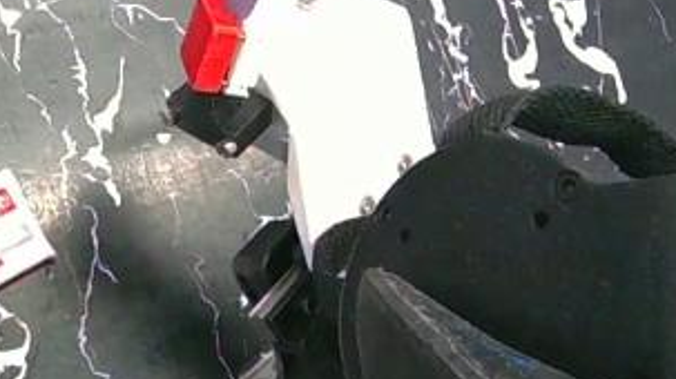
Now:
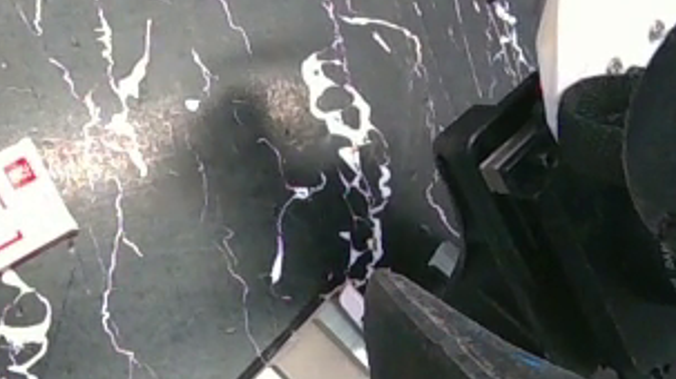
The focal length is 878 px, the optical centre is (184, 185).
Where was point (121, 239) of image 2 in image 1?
[97, 266]
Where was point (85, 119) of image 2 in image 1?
[62, 152]
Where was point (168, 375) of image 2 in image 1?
out of view
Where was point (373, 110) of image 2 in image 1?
hidden
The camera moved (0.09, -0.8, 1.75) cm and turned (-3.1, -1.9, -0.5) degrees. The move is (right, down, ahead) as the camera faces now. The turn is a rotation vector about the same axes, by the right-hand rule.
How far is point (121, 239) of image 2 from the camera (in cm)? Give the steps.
Same point in image 1: (97, 266)
Lens distortion: small
Without the rotation = (97, 266) rotated by (3.1, 1.9, 0.5) degrees = (126, 217)
Parallax in y = 217 - 239 = -22 px
Pixels from centre = 217 - 185 = 32 px
Depth = (focal length * move down - pixels from centre * move ahead) / parallax = (878 * (-0.8) - 32 * 1.75) / (-22) = (-702.4 - 56) / (-22) = -758.4 / (-22) = 34.5 cm
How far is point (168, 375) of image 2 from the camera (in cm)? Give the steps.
Same point in image 1: out of view, so can't triangulate
Depth by eye: about 33.8 cm
